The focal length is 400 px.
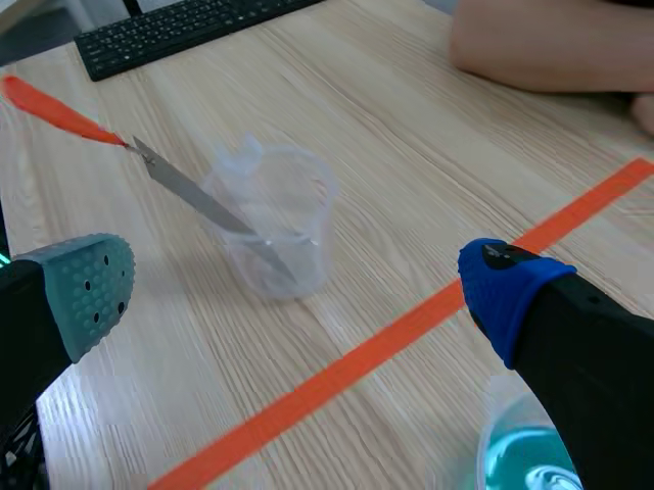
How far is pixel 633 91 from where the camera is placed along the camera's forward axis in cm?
36.6

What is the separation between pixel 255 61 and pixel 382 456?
19.06 inches

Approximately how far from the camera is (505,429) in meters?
0.239

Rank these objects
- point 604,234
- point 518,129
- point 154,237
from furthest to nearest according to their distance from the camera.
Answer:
point 518,129 → point 154,237 → point 604,234

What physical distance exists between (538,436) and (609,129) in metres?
0.318

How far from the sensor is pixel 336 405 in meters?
0.267

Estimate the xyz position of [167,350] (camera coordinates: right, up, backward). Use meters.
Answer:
(-0.126, -0.082, -0.301)

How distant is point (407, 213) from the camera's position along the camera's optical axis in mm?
356

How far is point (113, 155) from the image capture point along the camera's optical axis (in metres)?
0.440

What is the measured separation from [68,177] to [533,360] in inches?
18.99

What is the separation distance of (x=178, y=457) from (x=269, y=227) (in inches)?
7.43

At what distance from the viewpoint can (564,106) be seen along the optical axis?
16.49 inches

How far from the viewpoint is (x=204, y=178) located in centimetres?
40.6

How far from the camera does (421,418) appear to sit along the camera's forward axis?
25.7 centimetres

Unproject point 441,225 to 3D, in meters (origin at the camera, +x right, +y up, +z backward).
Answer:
(0.093, 0.015, -0.345)

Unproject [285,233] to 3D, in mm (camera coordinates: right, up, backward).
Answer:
(-42, 9, -351)

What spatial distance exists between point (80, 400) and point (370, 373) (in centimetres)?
20.9

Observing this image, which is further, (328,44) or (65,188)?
(328,44)

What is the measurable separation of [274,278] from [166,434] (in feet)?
0.417

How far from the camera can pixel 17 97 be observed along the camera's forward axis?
0.155 m

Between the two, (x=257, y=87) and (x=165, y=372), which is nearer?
(x=165, y=372)

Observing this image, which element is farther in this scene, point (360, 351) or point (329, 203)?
point (329, 203)

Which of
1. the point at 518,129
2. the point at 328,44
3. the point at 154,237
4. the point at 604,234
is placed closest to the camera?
the point at 604,234
